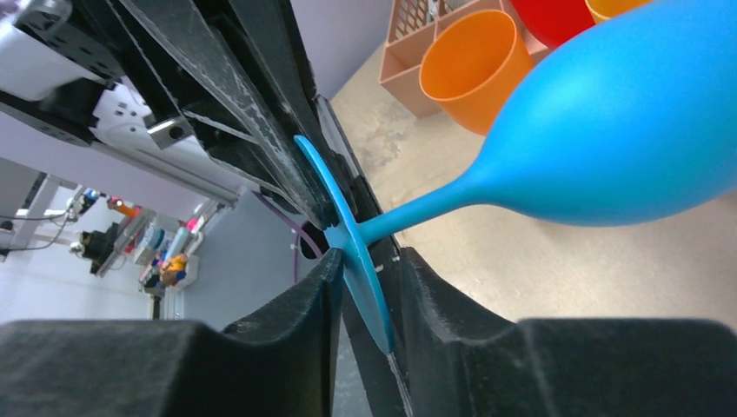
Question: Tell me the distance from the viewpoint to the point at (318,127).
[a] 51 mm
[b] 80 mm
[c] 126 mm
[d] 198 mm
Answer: c

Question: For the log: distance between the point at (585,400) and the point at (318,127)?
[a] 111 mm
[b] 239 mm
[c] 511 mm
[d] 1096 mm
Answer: a

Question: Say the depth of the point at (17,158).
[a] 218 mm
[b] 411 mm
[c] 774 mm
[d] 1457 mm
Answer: c

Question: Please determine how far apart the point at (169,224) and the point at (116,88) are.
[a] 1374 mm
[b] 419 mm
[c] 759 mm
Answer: c

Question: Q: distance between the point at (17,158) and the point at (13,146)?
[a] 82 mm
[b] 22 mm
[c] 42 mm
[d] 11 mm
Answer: c

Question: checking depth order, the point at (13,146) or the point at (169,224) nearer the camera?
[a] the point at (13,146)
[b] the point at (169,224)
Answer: a

